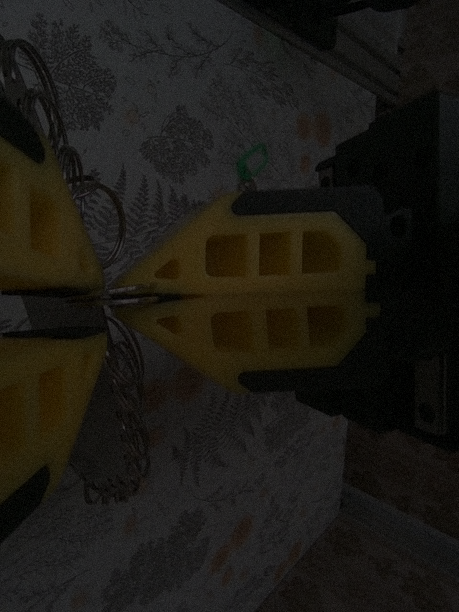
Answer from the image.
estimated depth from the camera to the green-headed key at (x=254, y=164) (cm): 36.3
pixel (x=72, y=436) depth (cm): 7.1
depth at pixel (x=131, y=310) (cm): 9.1
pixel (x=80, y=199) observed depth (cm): 24.4
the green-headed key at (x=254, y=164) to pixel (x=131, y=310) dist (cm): 31.0
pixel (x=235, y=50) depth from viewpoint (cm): 32.2
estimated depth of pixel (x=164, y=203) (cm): 29.5
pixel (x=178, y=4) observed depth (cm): 27.4
